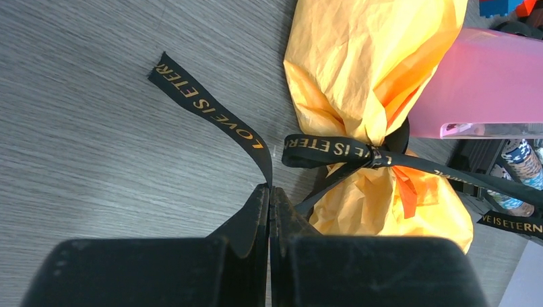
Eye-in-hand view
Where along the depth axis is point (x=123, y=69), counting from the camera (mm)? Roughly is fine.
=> 184 mm
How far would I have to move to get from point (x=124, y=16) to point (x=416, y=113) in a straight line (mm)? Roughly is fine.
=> 261 mm
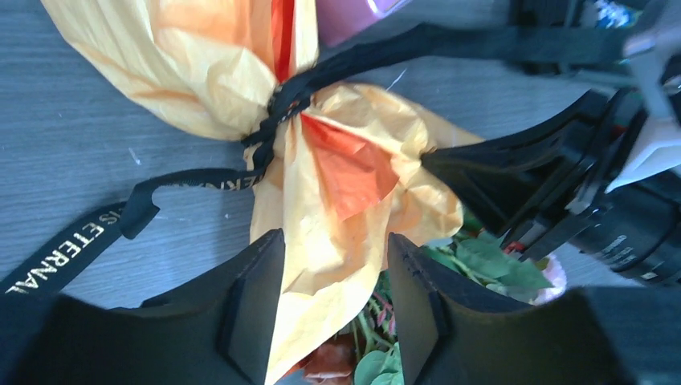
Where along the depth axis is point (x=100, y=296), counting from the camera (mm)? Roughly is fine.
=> 220 mm
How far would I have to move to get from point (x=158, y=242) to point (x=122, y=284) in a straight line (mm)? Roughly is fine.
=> 35 mm
